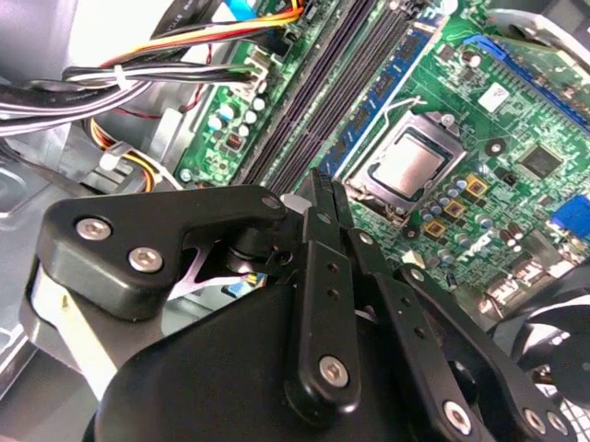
The straight-line distance between the surface at (51, 192) and the surface at (171, 358) is 14.9 centimetres.
The distance from the camera to the surface at (505, 358) is 9.9 centimetres.
The surface at (218, 193) sits 10.8 centimetres from the camera.
